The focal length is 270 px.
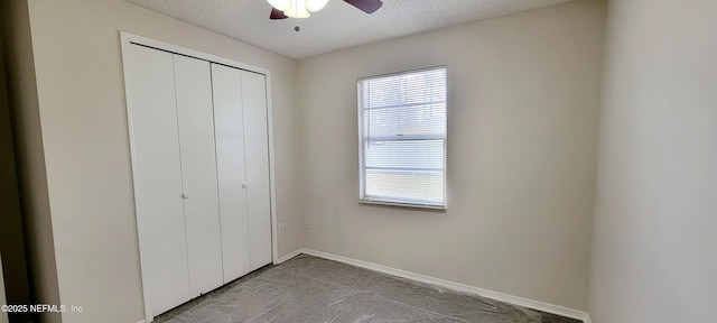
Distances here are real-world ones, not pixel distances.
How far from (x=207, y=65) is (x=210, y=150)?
0.79 m

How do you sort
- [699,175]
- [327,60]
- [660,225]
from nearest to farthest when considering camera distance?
[699,175]
[660,225]
[327,60]

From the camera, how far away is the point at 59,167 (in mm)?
1713

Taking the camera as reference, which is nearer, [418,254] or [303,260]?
[418,254]

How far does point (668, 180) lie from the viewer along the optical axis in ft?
3.31

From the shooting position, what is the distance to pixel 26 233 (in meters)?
1.95

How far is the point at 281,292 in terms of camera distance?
257 centimetres

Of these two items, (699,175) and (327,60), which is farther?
(327,60)

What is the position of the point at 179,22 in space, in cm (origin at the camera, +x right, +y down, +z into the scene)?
(-152, -118, 230)

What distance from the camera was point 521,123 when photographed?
2.24 metres

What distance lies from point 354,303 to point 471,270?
1.11m

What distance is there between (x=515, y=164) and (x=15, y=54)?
369 cm

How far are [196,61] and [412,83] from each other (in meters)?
2.02

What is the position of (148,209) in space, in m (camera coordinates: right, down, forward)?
(-1.66, 0.38, 2.13)

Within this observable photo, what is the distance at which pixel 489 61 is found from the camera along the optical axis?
7.66 feet

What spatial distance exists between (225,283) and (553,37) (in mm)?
3632

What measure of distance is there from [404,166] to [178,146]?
6.89 ft

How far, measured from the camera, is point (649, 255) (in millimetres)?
1138

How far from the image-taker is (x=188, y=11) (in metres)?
2.15

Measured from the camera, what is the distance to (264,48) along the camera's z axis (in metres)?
3.02

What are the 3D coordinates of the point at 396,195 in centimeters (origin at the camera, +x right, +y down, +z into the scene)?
(40, 37, 291)

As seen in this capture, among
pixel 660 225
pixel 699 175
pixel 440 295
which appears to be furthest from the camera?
pixel 440 295

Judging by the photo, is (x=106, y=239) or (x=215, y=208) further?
(x=215, y=208)
